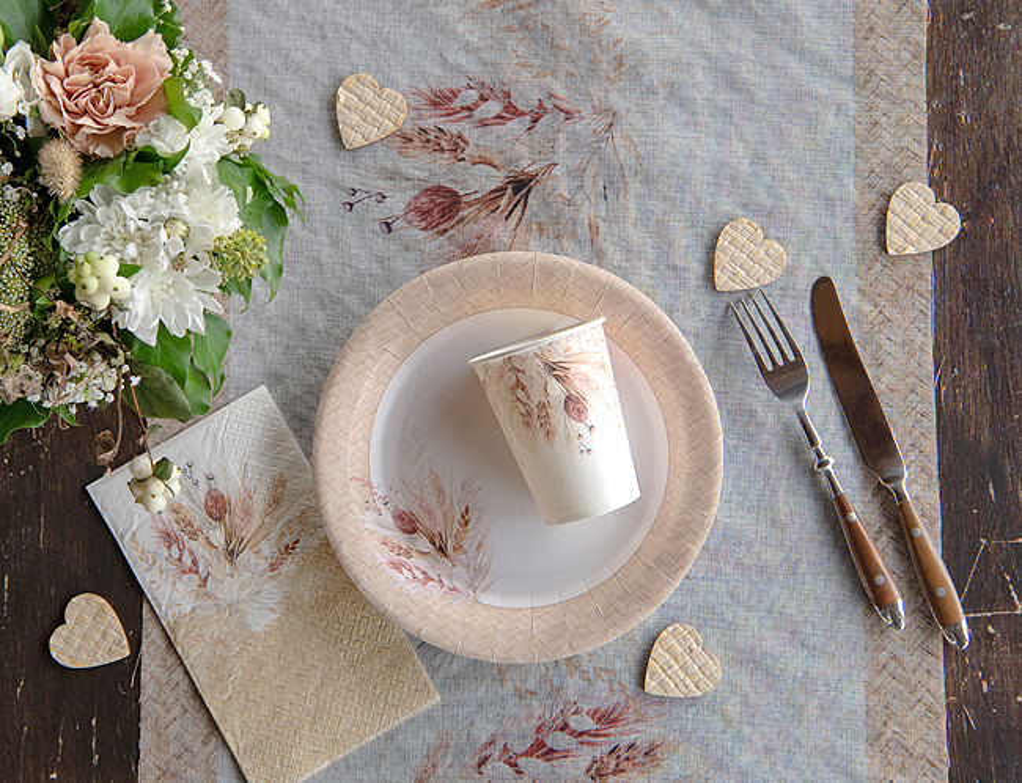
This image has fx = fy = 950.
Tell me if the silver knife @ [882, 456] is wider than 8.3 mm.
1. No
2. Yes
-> 2. Yes
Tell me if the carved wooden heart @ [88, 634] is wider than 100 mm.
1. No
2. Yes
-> 1. No
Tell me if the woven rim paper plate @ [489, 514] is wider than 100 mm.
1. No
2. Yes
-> 2. Yes
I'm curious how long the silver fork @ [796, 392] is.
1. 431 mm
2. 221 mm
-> 2. 221 mm
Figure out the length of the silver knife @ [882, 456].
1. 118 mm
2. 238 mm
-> 2. 238 mm
